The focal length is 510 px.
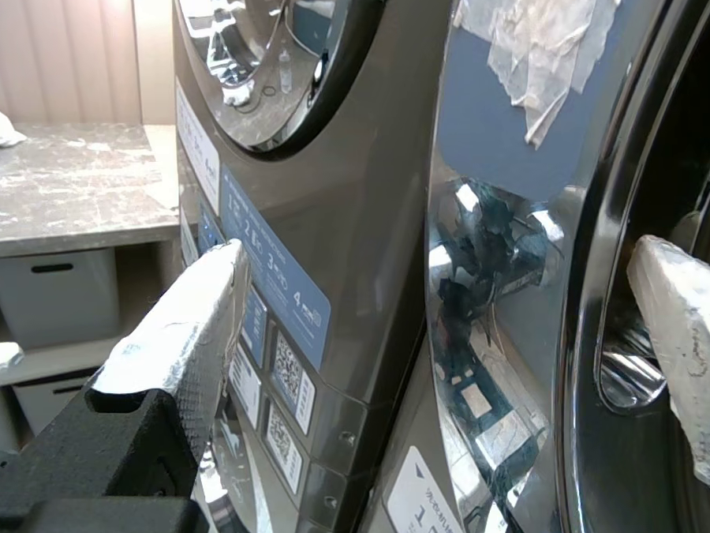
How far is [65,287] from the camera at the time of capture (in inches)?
45.58

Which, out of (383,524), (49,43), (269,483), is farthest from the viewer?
(49,43)

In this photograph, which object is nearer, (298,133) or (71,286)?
(298,133)

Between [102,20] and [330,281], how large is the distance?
1.137 meters

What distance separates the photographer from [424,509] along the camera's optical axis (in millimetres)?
343

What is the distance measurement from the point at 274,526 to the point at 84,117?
108.9 centimetres

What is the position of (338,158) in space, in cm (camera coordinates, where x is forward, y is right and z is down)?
(39.2, -1.1, -8.1)

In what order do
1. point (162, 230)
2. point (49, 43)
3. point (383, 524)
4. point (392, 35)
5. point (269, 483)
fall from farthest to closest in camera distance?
point (49, 43) > point (162, 230) > point (269, 483) > point (383, 524) > point (392, 35)

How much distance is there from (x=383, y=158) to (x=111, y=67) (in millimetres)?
1193

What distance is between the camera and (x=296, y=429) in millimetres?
595

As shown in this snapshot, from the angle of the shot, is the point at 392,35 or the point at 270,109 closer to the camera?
the point at 392,35

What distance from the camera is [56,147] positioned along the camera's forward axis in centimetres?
123.3

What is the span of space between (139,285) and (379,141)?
1.096 m

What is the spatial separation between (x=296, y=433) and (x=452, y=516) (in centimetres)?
31.9

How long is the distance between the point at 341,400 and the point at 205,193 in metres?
0.372

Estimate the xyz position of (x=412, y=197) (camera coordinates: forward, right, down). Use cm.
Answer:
(35.9, 4.1, -4.8)

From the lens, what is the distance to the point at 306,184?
441 mm

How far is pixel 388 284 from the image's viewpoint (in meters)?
0.407

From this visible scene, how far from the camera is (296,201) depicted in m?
0.464

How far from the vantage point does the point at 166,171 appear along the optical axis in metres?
1.210

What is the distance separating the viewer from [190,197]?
829 millimetres

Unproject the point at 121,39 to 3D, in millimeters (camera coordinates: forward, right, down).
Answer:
(1279, -552, -540)

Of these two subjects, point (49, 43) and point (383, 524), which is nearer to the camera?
point (383, 524)
